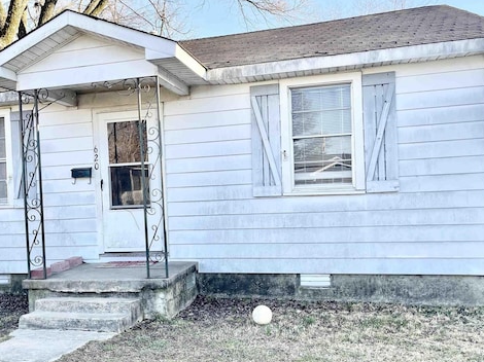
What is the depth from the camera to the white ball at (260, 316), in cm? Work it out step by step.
Opposite edges: (251, 315), (272, 315)
Real span parallel to the image plane ≈ 21.1 cm
Apparent span = 272 − 251 = 21 px
Focal length ≈ 510 px
Depth = focal length × real span ÷ apparent span = 510 × 21.1 ÷ 21 = 512.4 cm
